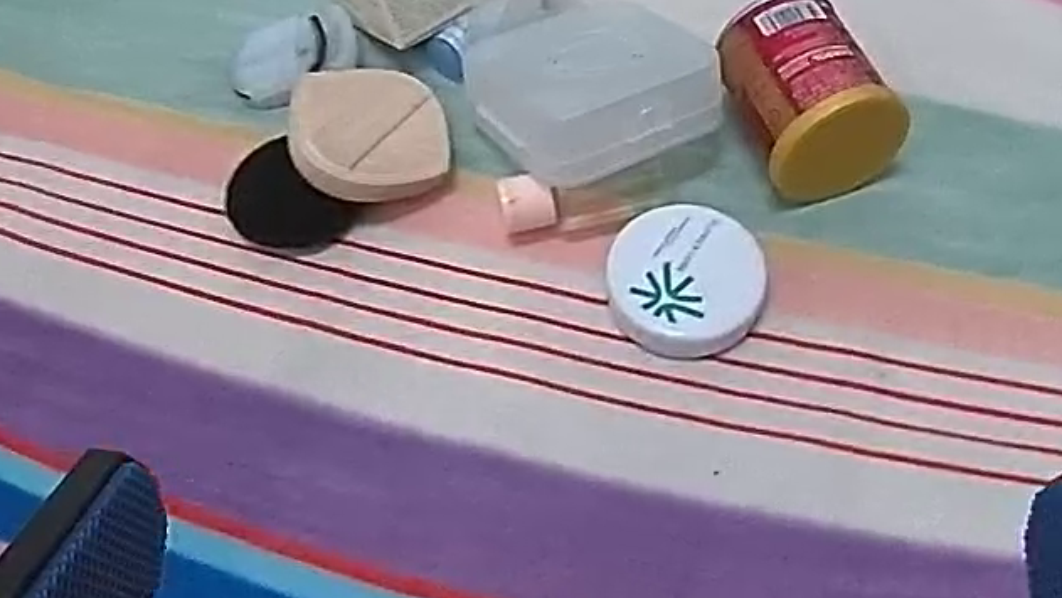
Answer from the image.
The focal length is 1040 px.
### If you nudge a selection box from the pink cap @ (522, 197) to the white round compact on this image using arrow keys, do you press left or right?
Right.

### Which side of the pink cap @ (522, 197), left or right as the camera sees it, would you poke so that it slides closer to the white round compact?
Left.

